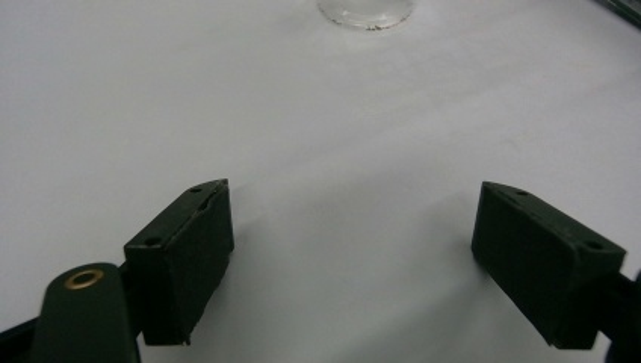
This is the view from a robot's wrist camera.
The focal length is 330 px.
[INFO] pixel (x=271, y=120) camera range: 5.2 inches
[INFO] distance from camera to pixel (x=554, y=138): 4.9 inches
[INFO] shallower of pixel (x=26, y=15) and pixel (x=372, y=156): pixel (x=372, y=156)
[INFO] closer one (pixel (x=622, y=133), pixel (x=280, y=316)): pixel (x=280, y=316)
